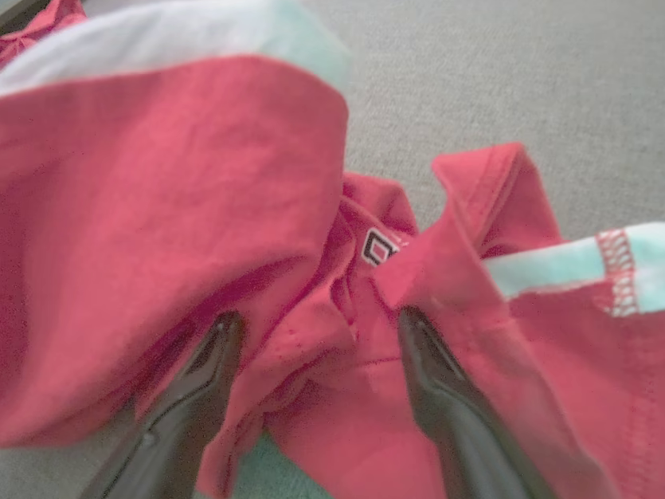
**Question:** Camera distance of the spot at column 104, row 284? Reply in plain English.
**Answer:** The depth is 11.0 centimetres.

**Question:** What's the camera's distance to the spot at column 518, row 109? Reply in plain English.
**Answer:** About 21.0 centimetres.

**Question:** What depth does the camera see the spot at column 290, row 312 at? Reply in plain English.
**Answer:** 10.6 centimetres.

**Question:** Out of the spot at column 574, row 178 and the spot at column 225, row 211, which one is the farther away? Reply in plain English.
**Answer:** The spot at column 574, row 178 is further away.

**Question:** Give me the direct distance from the spot at column 104, row 284 to the spot at column 262, row 324. Reply in plain English.
**Answer:** Somewhere around 4.8 centimetres.

**Question:** Please estimate how far the spot at column 574, row 178 lies from the spot at column 290, row 312. Reply in plain English.
**Answer:** Roughly 13.9 centimetres in a straight line.

**Question:** What is the distance between the camera and the spot at column 262, row 324? Reply in plain English.
**Answer:** 10.7 centimetres from the camera.

